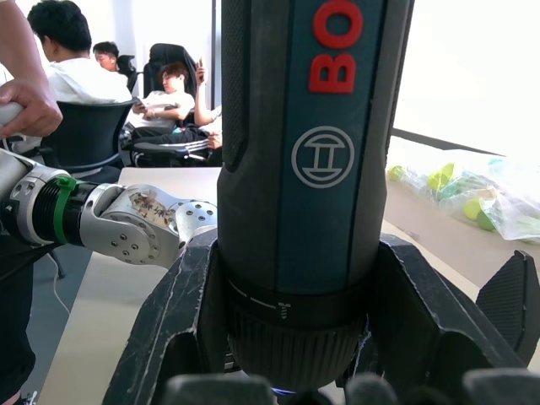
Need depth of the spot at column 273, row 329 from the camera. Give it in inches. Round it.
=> approx. 3 inches
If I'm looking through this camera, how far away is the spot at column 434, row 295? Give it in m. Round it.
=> approx. 0.06 meters
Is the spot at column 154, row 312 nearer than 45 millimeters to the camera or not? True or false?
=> false
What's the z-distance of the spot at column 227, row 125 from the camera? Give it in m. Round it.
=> approx. 0.06 meters
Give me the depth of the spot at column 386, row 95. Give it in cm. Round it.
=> approx. 6 centimeters
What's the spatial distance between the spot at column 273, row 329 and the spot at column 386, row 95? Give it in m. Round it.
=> approx. 0.05 meters
